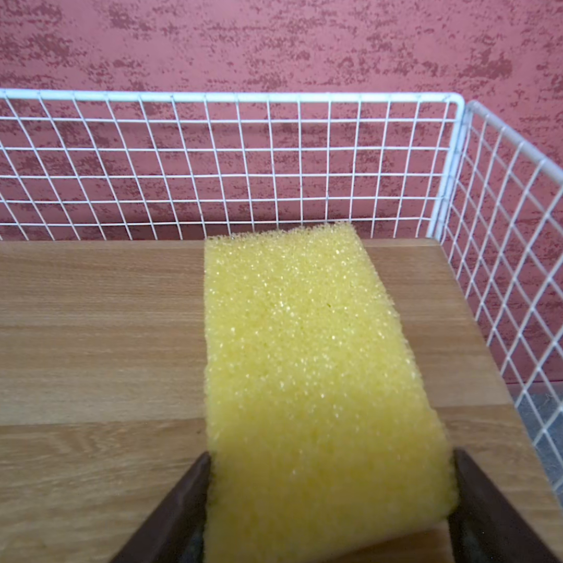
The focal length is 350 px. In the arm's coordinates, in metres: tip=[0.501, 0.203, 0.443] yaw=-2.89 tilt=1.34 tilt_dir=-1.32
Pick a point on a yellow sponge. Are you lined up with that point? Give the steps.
Yellow sponge: at (298, 348)
Where the gripper would land, going straight down: (324, 474)
Error right in the picture: about -0.008 m
Error up in the picture: about 0.027 m
Picture right, in the arm's axes = (cos(yaw), sin(yaw)) = (cos(-2.89), sin(-2.89)) = (-0.969, -0.249)
Picture up, in the arm's axes = (-sin(yaw), cos(yaw)) = (0.249, -0.969)
Move = error right * picture right + error up * picture up = -0.008 * (-0.969, -0.249) + 0.027 * (0.249, -0.969) = (0.014, -0.024) m
New position = tip + move = (0.501, 0.203) + (0.014, -0.024) = (0.515, 0.179) m
Length of the move = sqrt(0.014^2 + (-0.024)^2) = 0.028 m
Lined up (within 0.02 m)? 0.028 >= 0.02, so no
